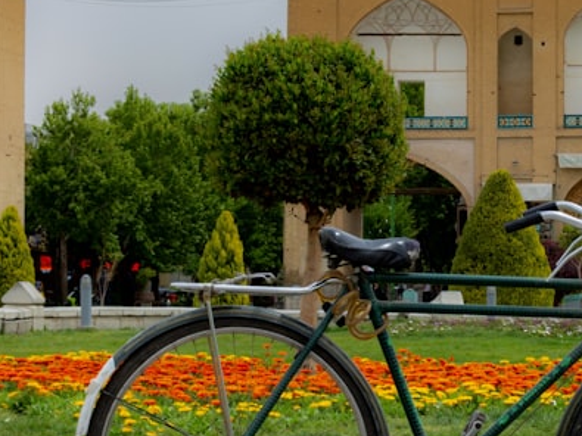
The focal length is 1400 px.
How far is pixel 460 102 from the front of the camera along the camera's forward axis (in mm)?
35256

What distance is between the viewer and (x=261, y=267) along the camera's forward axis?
134 feet

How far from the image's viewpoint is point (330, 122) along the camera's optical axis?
15.7 m

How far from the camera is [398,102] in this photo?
1655cm

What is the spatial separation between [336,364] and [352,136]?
1244 centimetres

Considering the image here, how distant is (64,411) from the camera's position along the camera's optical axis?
7274mm

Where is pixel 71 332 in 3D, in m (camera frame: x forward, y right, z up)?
(16.71, -2.54, -1.33)

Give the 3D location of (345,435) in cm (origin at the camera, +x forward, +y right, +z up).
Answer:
(369, 14, -57)

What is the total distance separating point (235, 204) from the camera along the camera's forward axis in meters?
41.6

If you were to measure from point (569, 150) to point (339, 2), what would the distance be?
689 centimetres

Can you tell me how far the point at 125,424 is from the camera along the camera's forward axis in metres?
3.80

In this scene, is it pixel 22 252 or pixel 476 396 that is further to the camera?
pixel 22 252

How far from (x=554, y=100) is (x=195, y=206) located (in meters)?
10.9

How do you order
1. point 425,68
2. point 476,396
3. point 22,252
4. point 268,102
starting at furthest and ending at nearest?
point 425,68, point 22,252, point 268,102, point 476,396

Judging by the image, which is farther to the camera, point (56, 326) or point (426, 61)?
point (426, 61)

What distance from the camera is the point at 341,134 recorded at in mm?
15748

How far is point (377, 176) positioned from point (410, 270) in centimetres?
1212

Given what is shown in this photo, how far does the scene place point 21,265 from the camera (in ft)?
78.3

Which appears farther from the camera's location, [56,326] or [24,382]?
[56,326]

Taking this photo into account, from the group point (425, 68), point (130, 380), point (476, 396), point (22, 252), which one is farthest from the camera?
point (425, 68)

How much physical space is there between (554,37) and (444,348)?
77.3 ft

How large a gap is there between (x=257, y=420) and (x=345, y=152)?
40.7 feet

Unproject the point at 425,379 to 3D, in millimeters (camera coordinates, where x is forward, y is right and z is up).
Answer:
(7881, 755, -911)
